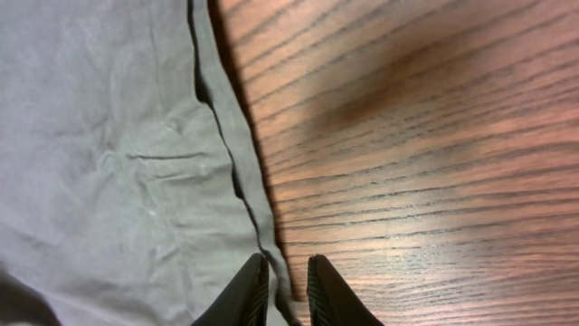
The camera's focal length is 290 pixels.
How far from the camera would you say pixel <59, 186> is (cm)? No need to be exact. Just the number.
20
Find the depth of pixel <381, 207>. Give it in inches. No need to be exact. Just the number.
5
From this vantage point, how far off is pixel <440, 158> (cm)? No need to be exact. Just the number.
12
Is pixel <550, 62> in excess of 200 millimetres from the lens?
No.
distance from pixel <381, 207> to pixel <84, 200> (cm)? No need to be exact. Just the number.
19
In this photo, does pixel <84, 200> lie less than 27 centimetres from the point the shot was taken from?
Yes.
